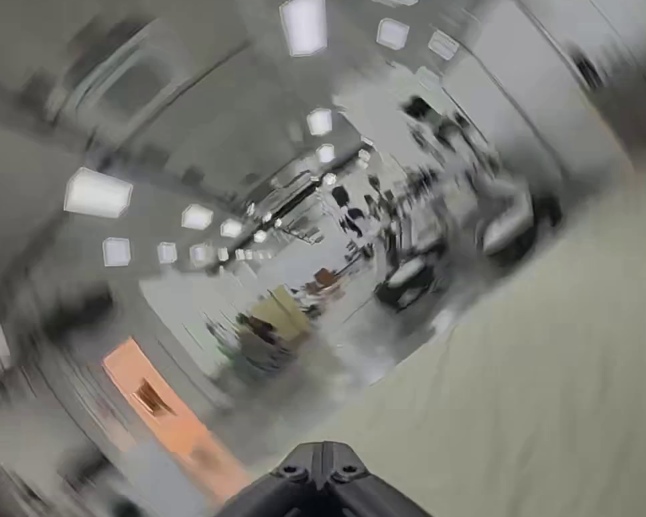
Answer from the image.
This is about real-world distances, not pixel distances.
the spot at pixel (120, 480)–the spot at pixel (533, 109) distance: 4.7 meters
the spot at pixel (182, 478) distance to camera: 2.5 meters
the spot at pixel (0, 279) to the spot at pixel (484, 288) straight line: 8.5 meters
